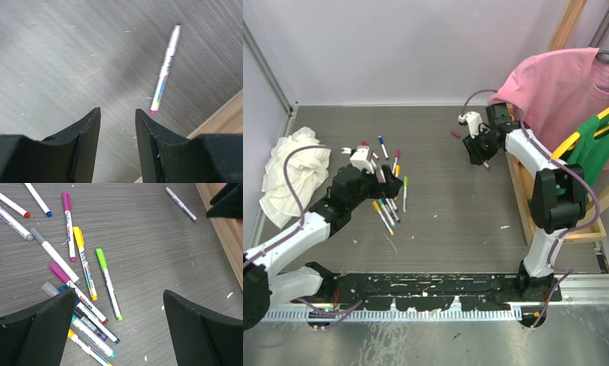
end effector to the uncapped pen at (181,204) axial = 338mm
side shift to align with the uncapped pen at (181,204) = 171mm to the right
